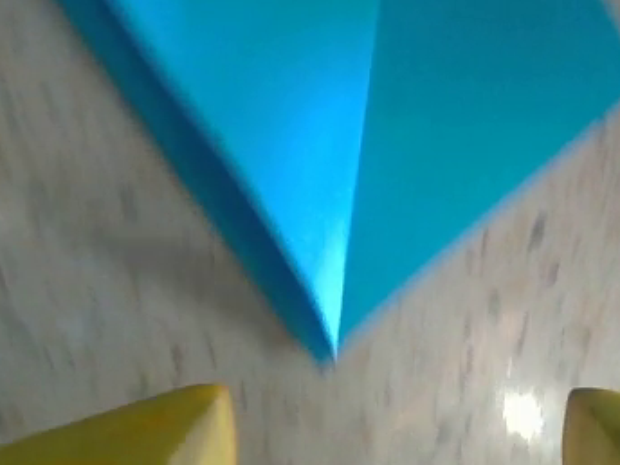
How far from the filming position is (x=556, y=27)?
139mm

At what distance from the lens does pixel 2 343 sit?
0.11 metres

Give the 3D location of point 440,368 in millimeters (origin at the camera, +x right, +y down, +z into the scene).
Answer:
(24, 25, 131)

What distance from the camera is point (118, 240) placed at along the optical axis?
0.11 metres

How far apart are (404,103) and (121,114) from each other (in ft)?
0.16

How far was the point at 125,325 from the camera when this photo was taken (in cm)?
11.4

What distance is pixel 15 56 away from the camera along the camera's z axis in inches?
4.27

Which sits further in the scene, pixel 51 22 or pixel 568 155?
pixel 568 155

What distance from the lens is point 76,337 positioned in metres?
0.11

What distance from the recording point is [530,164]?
137 millimetres

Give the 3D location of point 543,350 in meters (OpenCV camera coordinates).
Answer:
(0.047, 0.024, 0.138)

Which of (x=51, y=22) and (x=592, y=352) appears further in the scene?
(x=592, y=352)

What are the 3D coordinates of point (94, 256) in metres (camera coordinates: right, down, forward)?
(-0.033, 0.003, 0.112)

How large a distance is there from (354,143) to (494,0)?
0.04 metres

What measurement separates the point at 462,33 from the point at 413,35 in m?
0.01

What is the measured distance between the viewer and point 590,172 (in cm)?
14.2

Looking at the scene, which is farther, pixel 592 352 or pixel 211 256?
pixel 592 352

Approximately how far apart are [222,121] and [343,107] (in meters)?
0.02

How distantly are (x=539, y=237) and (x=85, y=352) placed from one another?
8.6 cm

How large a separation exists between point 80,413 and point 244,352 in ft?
0.09

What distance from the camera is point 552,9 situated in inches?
5.45
